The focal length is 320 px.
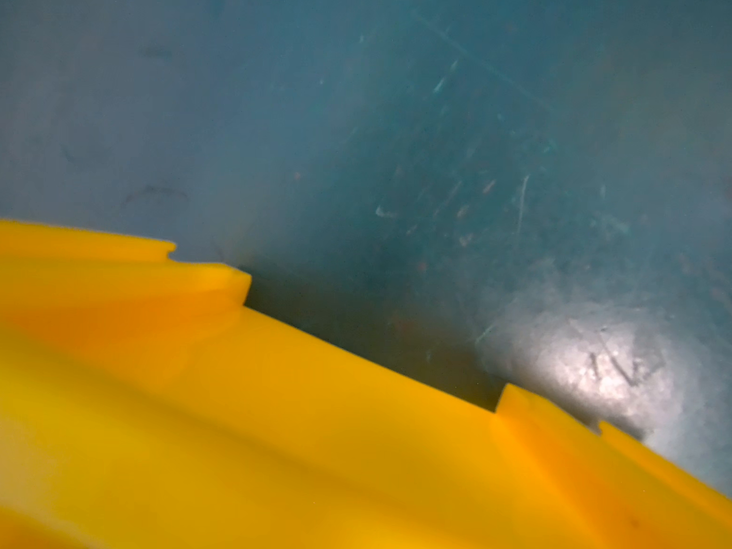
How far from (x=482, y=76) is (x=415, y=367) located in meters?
0.08

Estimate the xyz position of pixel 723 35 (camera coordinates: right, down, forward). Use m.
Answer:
(0.086, -0.054, 0.083)

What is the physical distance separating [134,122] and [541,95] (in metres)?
0.12

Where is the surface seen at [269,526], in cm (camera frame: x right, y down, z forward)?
(-0.9, 2.1, 2.7)

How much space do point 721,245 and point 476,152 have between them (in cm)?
6.6

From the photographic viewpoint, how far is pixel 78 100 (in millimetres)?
98

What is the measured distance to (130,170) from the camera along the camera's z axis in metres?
0.10

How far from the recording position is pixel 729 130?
0.276ft

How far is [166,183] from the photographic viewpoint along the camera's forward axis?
97 millimetres

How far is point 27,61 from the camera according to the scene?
0.10m

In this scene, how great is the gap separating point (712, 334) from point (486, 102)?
0.271 ft

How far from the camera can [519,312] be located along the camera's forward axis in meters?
0.09

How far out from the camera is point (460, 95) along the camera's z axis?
0.292 feet

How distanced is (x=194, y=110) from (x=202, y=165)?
0.58 inches

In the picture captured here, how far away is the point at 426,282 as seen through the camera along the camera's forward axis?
9.2 cm

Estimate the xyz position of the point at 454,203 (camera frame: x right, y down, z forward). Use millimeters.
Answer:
(24, -18, 90)

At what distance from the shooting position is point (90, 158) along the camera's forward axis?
0.10 metres

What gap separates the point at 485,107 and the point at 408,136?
0.02 metres
